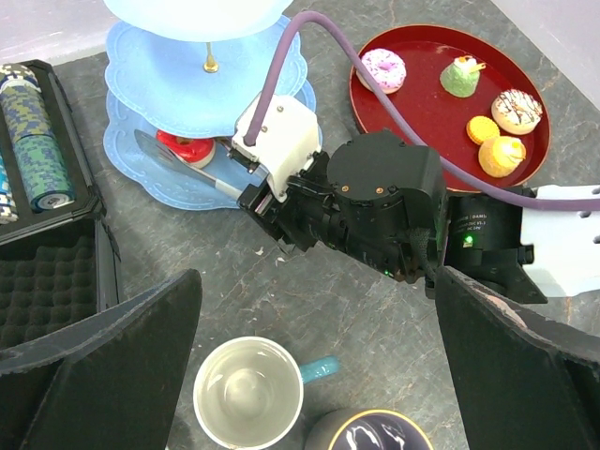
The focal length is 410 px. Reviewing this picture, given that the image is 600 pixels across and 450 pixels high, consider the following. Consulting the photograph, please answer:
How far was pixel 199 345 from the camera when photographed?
1.358ft

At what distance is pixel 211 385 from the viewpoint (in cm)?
33.4

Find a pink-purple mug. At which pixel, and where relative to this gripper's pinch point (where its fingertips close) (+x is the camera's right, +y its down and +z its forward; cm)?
[367, 431], offset (4.6, 14.0, 15.9)

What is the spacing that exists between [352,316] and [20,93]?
42.2 cm

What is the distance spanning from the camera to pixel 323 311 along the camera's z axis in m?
0.44

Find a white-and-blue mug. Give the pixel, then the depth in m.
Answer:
[247,392], 0.396 m

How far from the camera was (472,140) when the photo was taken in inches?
22.07

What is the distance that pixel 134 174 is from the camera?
18.15 inches

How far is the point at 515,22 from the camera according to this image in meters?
0.71

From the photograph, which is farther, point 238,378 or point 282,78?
point 282,78

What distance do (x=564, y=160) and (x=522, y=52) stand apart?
0.22 m

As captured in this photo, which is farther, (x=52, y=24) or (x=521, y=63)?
(x=521, y=63)

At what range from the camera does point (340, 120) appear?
0.55 metres

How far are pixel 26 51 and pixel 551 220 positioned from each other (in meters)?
0.62

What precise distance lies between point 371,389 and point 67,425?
386 mm

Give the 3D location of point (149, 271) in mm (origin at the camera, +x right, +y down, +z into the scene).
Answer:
(-159, 49, 439)

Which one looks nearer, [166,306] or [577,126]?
[166,306]

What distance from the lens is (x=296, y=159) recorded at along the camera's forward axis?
0.32 meters

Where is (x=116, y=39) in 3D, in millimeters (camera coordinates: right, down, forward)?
(-181, -183, 408)
